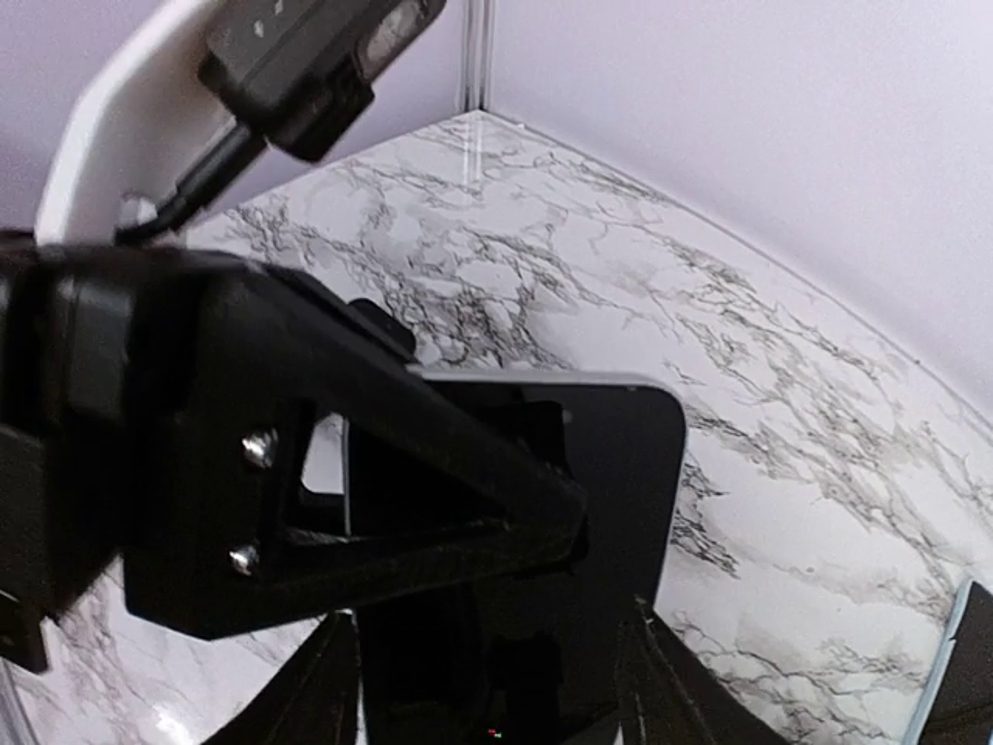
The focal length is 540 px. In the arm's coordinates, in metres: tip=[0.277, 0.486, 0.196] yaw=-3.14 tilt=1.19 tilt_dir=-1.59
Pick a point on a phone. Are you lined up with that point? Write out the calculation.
Phone: pixel (505, 658)
Spot straight below the gripper: (480, 671)
Offset right in the picture ≈ 0.007 m
Offset up in the picture ≈ 0.004 m
Picture right, in the arm's axes = (cos(yaw), sin(yaw)) = (cos(-3.14), sin(-3.14)) = (-1.000, -0.002)
Picture up, in the arm's axes = (-sin(yaw), cos(yaw)) = (0.002, -1.000)
Move = offset right × picture right + offset up × picture up = 0.007 × (-1.000, -0.002) + 0.004 × (0.002, -1.000) = (-0.007, -0.004) m
New position = tip + move = (0.277, 0.486) + (-0.007, -0.004) = (0.270, 0.482) m
Length of the move = √((-0.007)² + (-0.004)²) = 0.008 m
Lined up (within 0.02 m)? 0.008 < 0.02, so yes
